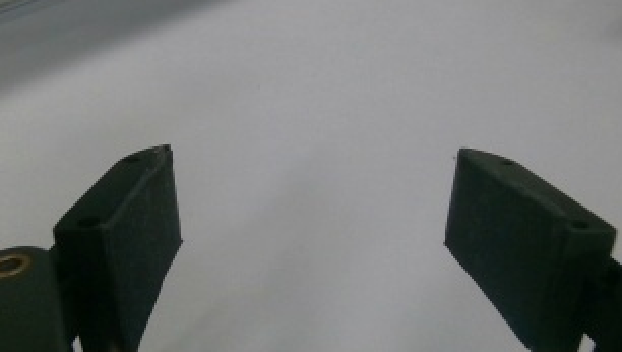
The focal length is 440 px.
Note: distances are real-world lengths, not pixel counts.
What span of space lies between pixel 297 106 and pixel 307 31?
0.054 m

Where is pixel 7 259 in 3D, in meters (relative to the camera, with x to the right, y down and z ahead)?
(-0.050, 0.014, 0.070)

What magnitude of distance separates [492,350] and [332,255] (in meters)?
0.069

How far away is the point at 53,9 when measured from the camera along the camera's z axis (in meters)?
0.207

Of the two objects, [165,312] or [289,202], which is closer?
[165,312]

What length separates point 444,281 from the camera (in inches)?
7.00

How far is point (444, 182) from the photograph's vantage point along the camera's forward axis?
0.205m

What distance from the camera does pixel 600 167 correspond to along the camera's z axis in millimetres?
233

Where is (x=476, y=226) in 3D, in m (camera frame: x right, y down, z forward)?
(0.036, 0.011, 0.099)

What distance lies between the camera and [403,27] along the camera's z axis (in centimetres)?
25.8

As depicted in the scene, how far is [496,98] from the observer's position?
0.244 m

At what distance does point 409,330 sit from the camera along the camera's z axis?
16.4cm

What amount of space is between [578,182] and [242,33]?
0.600ft

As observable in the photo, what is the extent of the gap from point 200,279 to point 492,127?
0.539 feet

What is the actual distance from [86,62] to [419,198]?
0.530 feet

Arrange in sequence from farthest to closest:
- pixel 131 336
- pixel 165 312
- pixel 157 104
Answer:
pixel 157 104 → pixel 165 312 → pixel 131 336

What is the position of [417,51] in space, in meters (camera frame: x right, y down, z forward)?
(0.059, -0.068, 0.250)

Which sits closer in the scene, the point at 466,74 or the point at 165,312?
the point at 165,312

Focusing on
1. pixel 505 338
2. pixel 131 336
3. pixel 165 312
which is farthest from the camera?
pixel 505 338

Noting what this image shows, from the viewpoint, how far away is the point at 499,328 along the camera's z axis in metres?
0.172

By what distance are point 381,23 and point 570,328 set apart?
0.685 feet

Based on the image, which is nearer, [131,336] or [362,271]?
[131,336]

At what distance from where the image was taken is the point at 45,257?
0.070 metres
